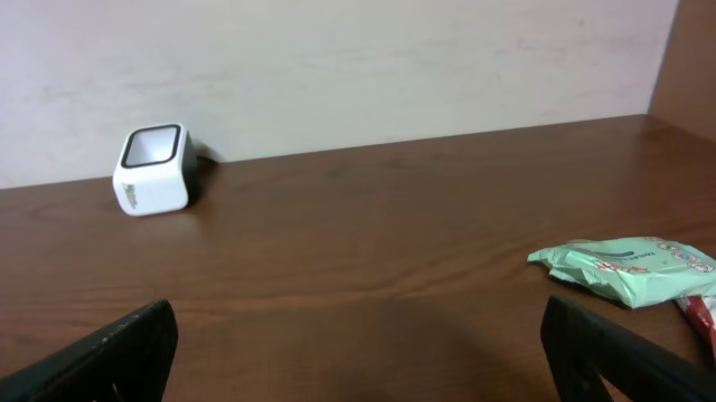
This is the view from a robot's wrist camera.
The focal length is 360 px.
Operator: State the distance between the gripper fingertips and the pale teal packet. (Unit: centimeters) Write numbers in words.
Robot: Twenty-nine centimetres.
